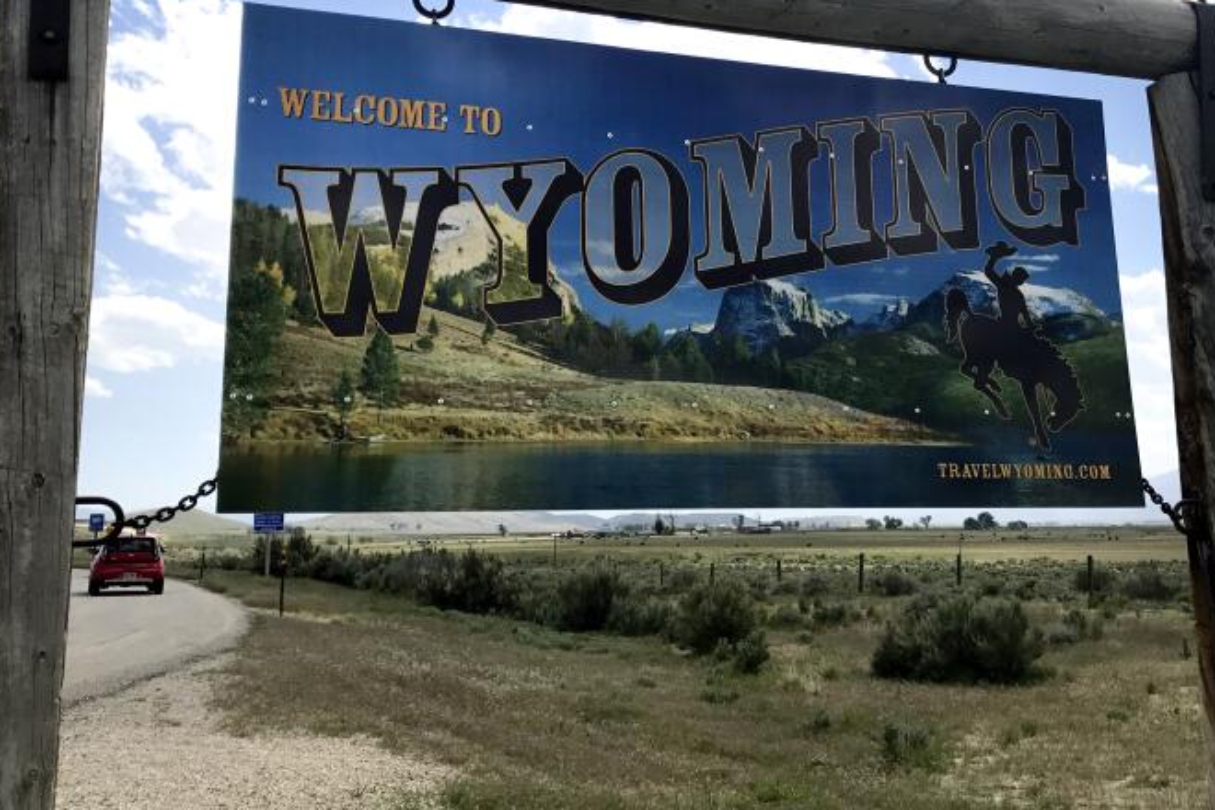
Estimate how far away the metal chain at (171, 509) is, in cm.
315.0
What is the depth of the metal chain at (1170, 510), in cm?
394.5
